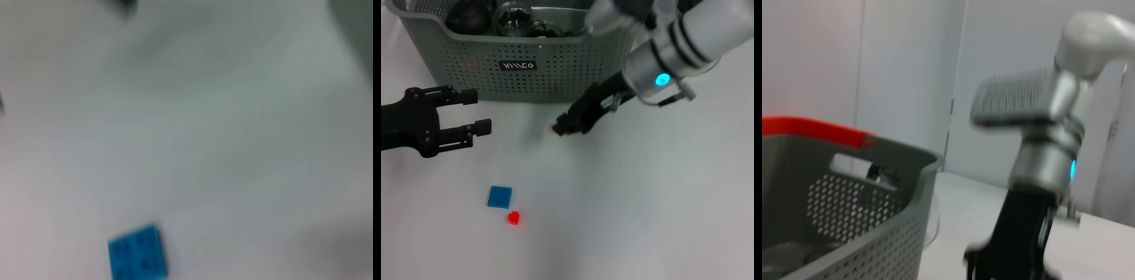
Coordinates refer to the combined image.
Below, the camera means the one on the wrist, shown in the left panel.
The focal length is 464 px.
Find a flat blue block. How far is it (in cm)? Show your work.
Position in the image: (139, 252)
Edges: (110, 257), (164, 251)
Span in the image = √((164 − 110)² + (257 − 251)²) = 54 px
Physical span ≈ 3.5 cm
Distance = focal length × physical span ÷ span in the image = 464 × 3.5 ÷ 54 = 30.1 cm
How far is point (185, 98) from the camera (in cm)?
35.4
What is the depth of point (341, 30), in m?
0.33
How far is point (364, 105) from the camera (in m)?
0.31
